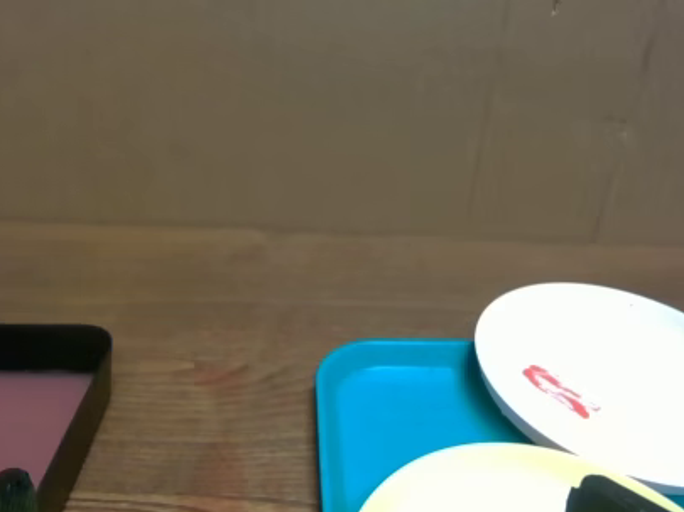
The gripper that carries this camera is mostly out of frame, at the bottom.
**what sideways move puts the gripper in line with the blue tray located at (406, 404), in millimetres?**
Right by 67 mm

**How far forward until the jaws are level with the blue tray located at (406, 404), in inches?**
About 8.9 in

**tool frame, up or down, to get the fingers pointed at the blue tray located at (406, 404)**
Down

